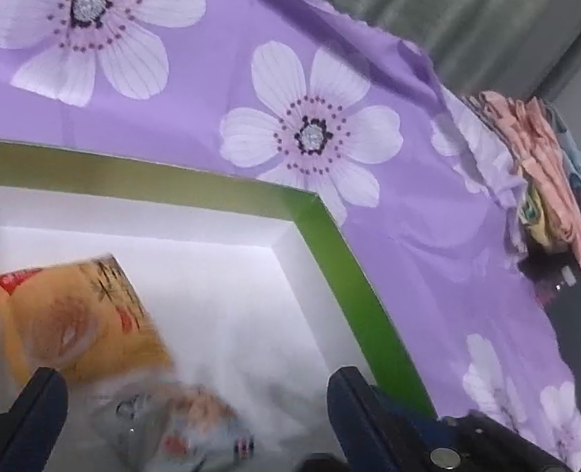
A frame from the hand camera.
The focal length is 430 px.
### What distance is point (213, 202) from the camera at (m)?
0.304

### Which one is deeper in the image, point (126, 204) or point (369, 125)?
point (369, 125)

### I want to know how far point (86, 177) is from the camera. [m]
0.233

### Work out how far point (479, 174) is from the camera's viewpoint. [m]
0.611

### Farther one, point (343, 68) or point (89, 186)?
point (343, 68)

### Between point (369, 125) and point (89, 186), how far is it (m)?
0.393

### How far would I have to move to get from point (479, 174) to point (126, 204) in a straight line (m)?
0.537

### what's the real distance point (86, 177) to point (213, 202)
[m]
0.098

